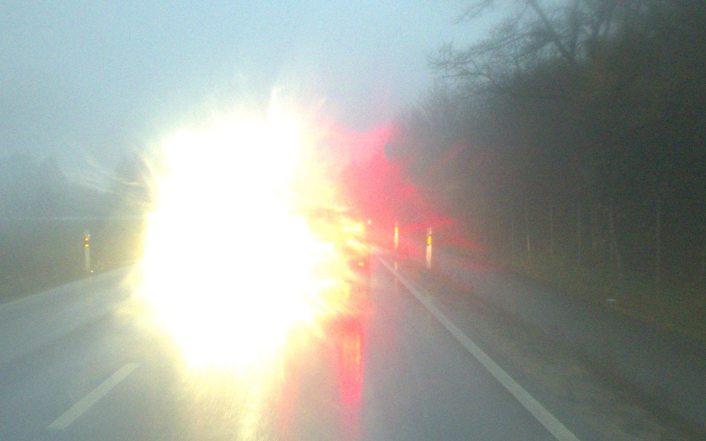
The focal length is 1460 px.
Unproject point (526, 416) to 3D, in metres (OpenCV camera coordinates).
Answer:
(1.29, 1.45, 10.83)

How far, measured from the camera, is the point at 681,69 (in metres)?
25.7

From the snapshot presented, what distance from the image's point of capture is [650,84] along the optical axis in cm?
2591

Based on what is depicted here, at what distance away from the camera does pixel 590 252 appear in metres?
41.6

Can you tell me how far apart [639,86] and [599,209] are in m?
11.9

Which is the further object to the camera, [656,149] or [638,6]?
[656,149]

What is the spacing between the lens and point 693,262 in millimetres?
31544

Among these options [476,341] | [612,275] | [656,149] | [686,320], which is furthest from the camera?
[612,275]

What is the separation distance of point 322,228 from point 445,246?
13264 mm

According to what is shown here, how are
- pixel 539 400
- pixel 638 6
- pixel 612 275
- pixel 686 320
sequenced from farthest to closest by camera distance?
pixel 612 275, pixel 638 6, pixel 686 320, pixel 539 400

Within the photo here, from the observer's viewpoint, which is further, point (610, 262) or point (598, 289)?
point (610, 262)

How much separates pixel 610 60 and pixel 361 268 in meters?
6.35

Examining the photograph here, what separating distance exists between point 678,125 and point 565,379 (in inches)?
653

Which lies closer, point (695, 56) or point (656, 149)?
point (695, 56)

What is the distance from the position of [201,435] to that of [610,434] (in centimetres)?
309

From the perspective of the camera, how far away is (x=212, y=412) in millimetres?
10541

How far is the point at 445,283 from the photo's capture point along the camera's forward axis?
36676mm

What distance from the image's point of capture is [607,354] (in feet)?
46.8

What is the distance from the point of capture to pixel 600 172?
136 ft

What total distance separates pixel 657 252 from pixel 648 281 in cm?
151

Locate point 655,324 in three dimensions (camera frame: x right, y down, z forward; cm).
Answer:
(477, 163, 2301)

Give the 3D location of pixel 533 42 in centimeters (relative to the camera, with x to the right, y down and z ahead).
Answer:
(453, -445, 3669)

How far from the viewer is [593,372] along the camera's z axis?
14858 mm
